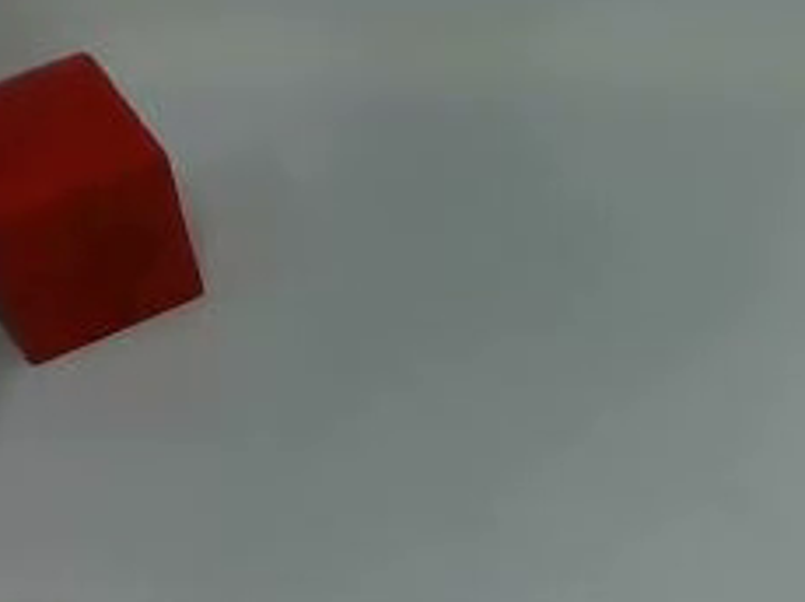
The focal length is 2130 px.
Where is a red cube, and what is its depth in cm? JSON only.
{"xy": [61, 208], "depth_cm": 51.5}
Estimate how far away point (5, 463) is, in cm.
52.6
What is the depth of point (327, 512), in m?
0.513
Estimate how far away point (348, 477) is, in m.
0.520
